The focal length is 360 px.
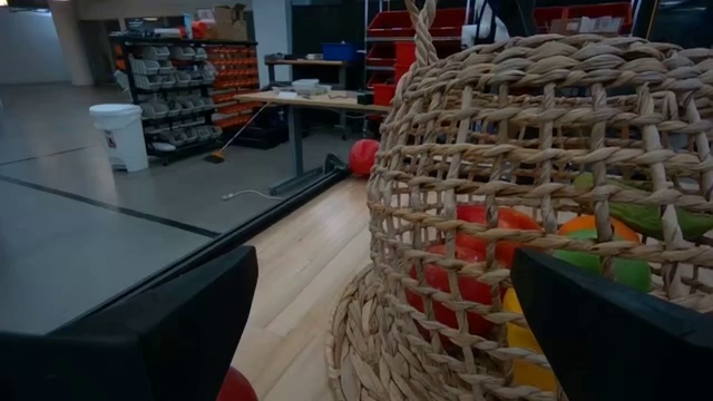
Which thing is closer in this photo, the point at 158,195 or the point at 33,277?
the point at 33,277

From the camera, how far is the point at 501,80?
19.6 cm

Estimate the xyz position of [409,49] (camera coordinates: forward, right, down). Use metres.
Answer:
(2.007, 0.280, -0.851)

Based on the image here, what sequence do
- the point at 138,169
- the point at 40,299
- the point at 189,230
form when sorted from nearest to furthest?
the point at 40,299, the point at 189,230, the point at 138,169

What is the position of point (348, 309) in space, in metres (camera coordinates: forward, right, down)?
(0.356, -0.011, 0.106)

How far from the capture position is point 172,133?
12.766ft

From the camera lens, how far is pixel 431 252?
0.225 m

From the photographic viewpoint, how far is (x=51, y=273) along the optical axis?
6.548 ft

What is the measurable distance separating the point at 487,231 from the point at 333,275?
10.47 inches

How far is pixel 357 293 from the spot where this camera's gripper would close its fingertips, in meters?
0.280

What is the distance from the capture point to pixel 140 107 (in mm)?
3358

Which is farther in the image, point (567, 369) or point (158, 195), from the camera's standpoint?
point (158, 195)

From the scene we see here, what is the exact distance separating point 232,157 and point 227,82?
0.948m

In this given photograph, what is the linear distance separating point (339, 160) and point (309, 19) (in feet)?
13.952

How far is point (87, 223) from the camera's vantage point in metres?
2.565

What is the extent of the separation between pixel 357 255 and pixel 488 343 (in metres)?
0.275

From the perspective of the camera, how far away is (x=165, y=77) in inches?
146.52

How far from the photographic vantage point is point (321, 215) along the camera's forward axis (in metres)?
0.577

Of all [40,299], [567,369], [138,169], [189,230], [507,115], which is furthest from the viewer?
[138,169]

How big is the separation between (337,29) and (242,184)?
238.8cm

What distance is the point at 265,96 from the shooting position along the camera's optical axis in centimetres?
272.3

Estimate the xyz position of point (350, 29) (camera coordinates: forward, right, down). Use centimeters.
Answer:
(436.5, -10.7, -209.7)

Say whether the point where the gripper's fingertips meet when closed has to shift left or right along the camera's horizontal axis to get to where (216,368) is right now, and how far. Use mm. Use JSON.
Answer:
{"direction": "left", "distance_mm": 43}

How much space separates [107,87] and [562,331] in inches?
257.12

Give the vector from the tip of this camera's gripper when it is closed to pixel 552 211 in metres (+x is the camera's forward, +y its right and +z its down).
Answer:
(0.062, 0.082, -0.015)

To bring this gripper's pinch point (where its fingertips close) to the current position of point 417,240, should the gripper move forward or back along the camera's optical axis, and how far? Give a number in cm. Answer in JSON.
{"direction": "forward", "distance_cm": 11.6}

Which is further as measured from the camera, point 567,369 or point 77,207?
point 77,207
